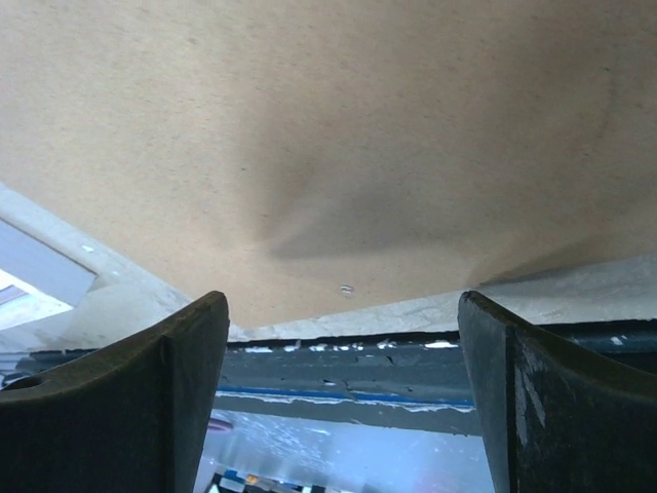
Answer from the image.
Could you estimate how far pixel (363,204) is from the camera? 127mm.
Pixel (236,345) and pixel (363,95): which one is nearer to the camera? Pixel (363,95).
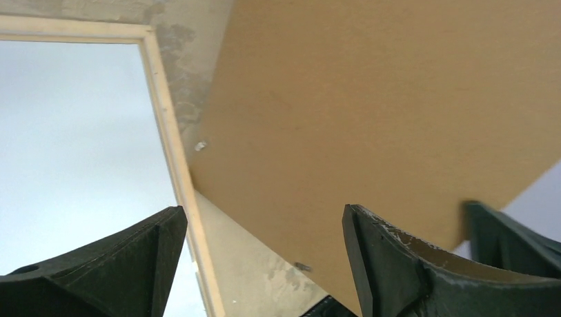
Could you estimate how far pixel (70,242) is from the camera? 330mm.
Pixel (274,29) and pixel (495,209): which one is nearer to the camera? Pixel (495,209).
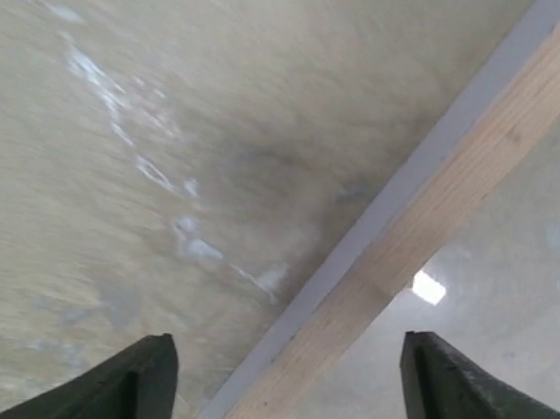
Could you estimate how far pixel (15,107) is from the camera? 155mm.
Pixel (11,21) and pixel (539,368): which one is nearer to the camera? Pixel (11,21).
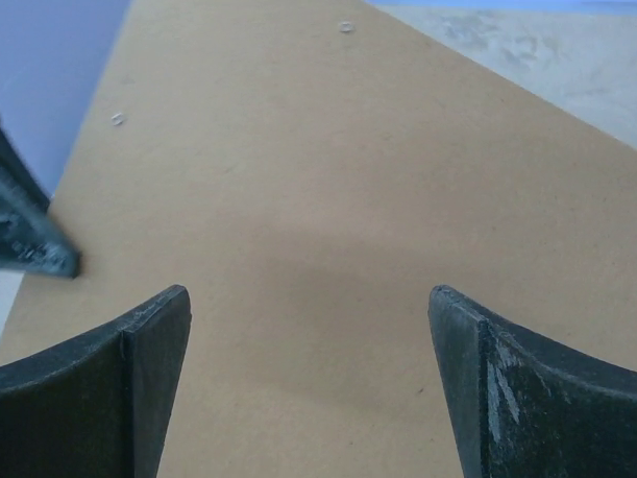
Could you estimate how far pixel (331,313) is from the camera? 222mm.
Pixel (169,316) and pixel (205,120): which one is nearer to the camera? Pixel (169,316).
